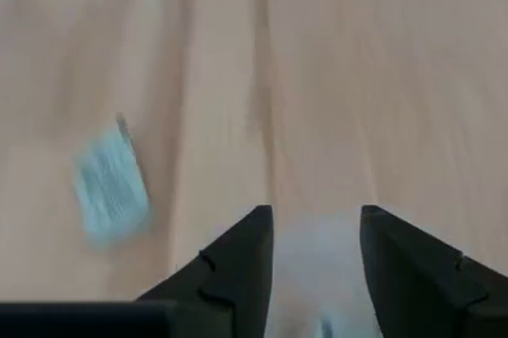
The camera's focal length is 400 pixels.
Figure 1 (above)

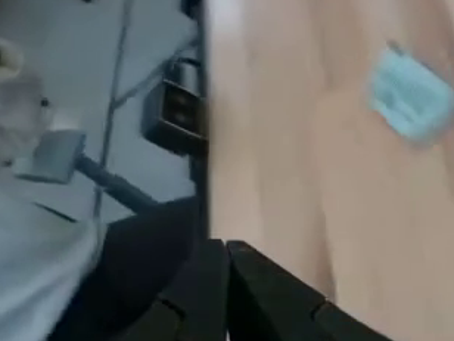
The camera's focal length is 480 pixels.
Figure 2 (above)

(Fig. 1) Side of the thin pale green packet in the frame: left.
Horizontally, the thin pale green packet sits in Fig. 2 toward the right.
